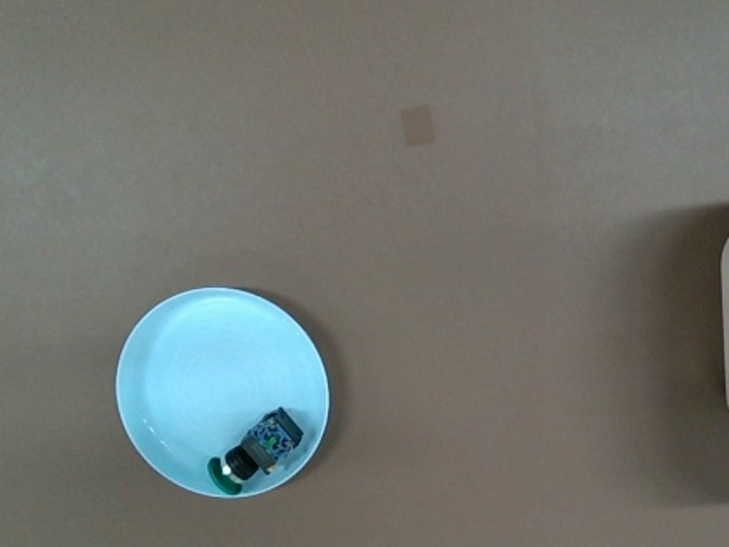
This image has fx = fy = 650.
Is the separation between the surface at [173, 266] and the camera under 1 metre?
yes
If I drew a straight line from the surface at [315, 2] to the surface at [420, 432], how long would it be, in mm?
The distance is about 365 millimetres.
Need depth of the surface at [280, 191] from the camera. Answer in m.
It's 0.554 metres away.
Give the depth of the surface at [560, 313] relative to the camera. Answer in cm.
53.0 centimetres from the camera.
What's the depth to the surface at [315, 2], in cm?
Its depth is about 53.8 centimetres.
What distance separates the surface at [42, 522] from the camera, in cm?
It's 60.9 centimetres away.
